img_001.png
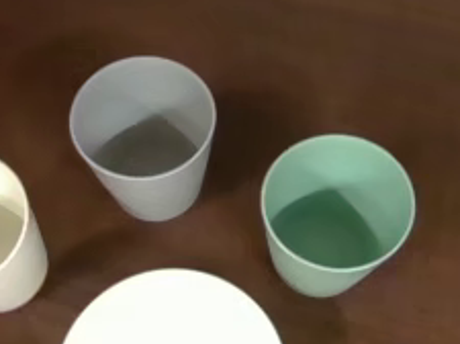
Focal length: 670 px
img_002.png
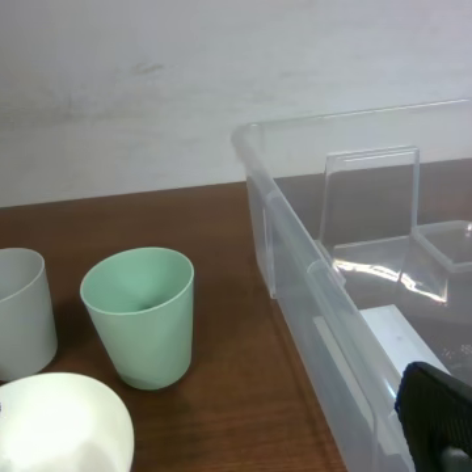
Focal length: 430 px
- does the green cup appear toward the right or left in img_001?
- right
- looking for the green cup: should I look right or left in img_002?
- left
